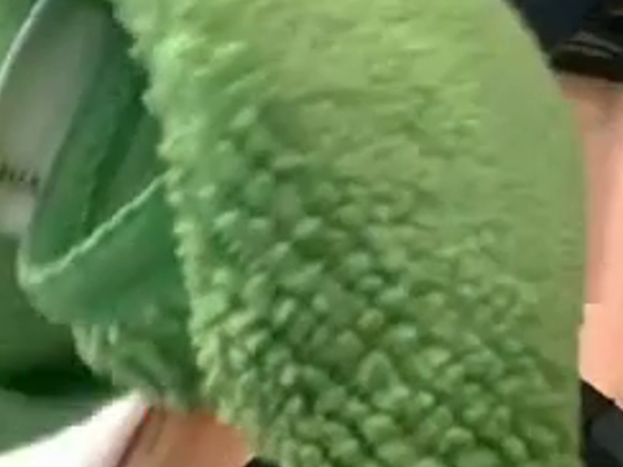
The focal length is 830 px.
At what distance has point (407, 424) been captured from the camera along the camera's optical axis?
6.3cm

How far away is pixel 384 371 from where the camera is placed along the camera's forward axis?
65 mm

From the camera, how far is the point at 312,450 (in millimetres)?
65

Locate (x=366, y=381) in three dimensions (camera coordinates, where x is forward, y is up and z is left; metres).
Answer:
(0.065, -0.011, -0.004)

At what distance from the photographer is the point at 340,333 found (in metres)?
0.066

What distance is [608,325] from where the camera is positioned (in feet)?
1.534

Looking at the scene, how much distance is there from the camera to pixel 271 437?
0.218 ft

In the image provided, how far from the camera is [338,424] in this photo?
6.4 cm

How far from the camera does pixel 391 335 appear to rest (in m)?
0.066

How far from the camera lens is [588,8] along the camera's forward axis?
0.204 metres
